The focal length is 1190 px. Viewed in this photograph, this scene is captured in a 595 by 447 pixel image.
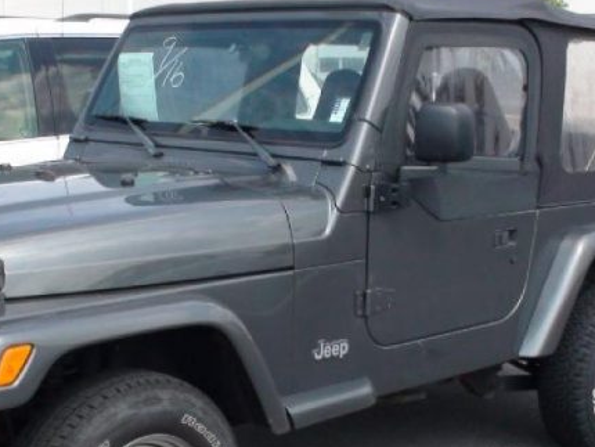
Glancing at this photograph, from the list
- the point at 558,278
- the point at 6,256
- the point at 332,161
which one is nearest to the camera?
the point at 6,256

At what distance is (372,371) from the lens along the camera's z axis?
4.39m

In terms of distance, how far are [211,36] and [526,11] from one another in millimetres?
1333

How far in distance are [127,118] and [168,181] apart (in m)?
0.87

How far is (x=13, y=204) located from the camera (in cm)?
389

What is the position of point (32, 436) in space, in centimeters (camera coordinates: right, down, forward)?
(-80, 64, 354)

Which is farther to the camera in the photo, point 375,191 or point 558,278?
point 558,278

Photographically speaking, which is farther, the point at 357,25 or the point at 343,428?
the point at 343,428

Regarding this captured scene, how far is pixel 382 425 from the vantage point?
600 centimetres

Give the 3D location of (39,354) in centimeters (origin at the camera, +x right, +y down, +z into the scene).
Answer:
(-73, 37, 334)

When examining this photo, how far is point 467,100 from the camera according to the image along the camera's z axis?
15.8 feet

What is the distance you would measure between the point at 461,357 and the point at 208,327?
4.46ft

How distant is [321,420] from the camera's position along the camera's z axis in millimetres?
4162

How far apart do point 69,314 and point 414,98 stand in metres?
1.69

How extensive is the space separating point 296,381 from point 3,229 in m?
1.18

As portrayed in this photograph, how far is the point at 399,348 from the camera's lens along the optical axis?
14.7ft

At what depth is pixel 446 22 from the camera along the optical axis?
4689mm

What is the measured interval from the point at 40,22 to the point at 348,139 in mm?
3391

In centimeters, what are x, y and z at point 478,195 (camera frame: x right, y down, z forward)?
(72, -11, 478)

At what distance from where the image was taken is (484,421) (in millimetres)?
6139

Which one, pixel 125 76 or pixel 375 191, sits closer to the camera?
pixel 375 191

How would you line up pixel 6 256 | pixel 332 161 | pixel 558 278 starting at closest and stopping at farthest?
pixel 6 256
pixel 332 161
pixel 558 278

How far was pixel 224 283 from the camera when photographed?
3.90 m
